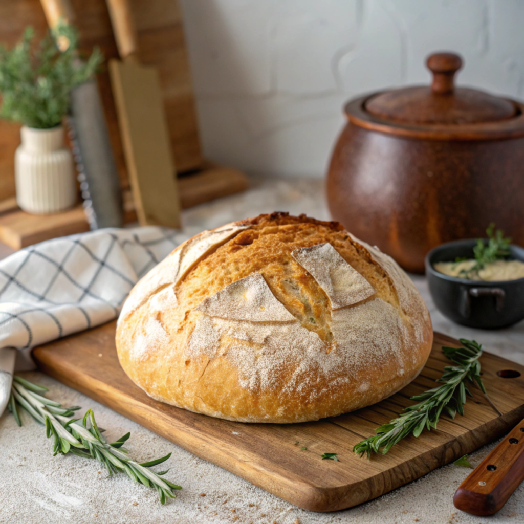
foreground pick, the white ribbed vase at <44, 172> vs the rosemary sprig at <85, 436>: rosemary sprig
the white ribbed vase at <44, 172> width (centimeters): 7
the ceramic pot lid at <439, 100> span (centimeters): 14
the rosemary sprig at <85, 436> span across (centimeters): 3
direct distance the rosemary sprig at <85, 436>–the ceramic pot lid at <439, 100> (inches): 18
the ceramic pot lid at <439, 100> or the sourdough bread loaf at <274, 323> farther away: ceramic pot lid
